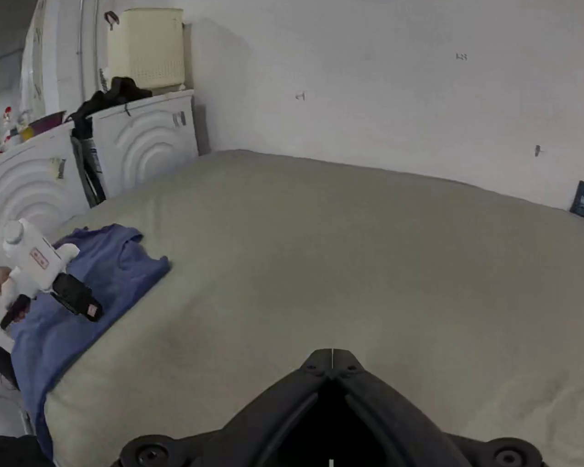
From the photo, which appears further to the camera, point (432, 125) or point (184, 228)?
point (432, 125)

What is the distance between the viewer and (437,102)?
767mm

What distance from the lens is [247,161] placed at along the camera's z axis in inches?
43.22

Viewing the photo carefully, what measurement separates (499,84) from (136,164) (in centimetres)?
151.0

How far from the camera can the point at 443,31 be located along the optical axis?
62.2 cm

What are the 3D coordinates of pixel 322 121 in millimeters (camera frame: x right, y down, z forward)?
(120, -483, 1051)

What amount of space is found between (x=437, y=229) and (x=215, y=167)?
87.3 centimetres

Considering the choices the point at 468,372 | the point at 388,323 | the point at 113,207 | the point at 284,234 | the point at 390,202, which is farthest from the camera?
the point at 113,207

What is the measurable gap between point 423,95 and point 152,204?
100.3cm

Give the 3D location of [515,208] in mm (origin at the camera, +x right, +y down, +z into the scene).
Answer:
(698, -84, 611)

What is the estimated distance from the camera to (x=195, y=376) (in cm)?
28.9

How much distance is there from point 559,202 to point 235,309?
1162mm

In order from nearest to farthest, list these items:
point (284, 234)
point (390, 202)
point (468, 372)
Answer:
point (468, 372)
point (284, 234)
point (390, 202)

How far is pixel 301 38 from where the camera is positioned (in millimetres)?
909

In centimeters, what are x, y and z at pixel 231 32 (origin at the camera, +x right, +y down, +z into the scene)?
(-34.7, -100.2, 105.2)

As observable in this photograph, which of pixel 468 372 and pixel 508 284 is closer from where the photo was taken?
pixel 468 372

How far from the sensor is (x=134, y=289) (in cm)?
41.8

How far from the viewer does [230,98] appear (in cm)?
124.8

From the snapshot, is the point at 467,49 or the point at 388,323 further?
the point at 467,49

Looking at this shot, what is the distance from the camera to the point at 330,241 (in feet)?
1.703

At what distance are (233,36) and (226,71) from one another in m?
0.190

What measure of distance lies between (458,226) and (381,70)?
0.672m

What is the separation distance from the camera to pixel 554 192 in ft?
2.071
